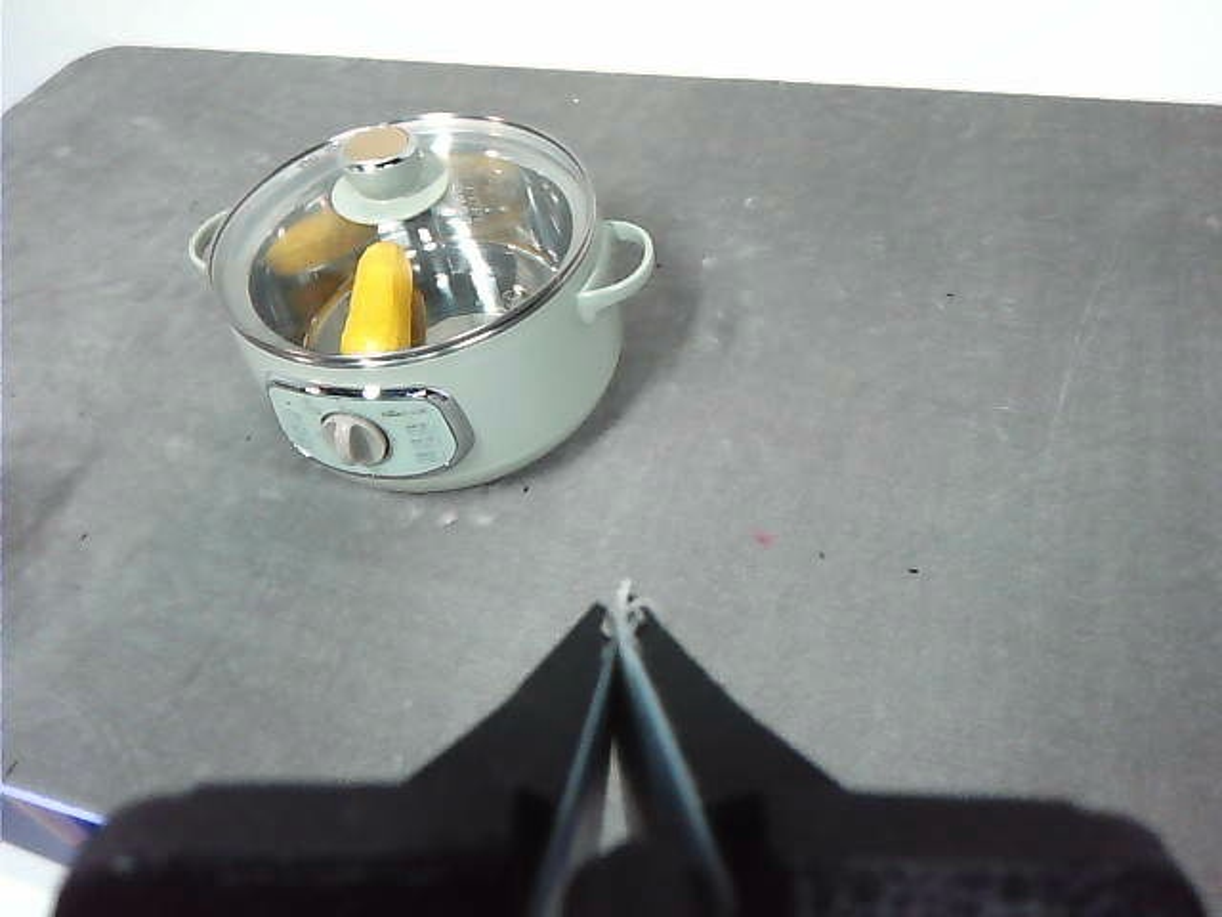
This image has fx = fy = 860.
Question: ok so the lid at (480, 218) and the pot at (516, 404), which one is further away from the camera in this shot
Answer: lid

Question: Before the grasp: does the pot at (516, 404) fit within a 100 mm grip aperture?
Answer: No

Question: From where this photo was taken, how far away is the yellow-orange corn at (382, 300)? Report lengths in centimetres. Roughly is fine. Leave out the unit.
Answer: 56

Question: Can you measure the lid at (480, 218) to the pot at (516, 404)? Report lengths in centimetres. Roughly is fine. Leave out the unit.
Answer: 16

